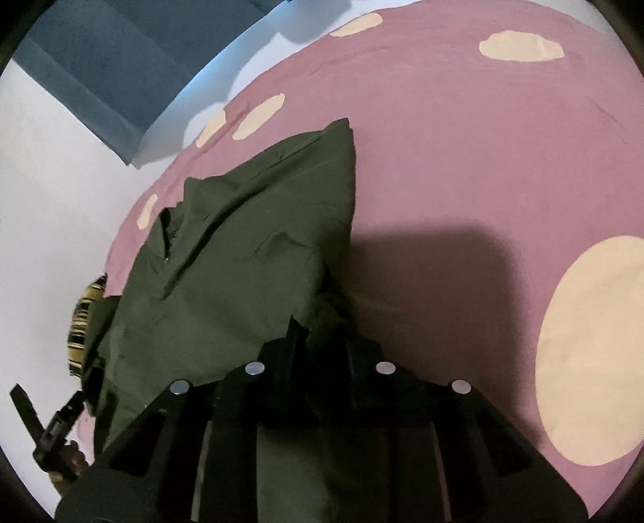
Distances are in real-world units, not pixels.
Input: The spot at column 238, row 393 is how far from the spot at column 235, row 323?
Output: 4.6 inches
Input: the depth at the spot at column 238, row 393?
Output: 2.7 inches
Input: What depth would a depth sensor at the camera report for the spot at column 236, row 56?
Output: 19.9 inches
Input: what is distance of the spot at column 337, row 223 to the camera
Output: 6.8 inches
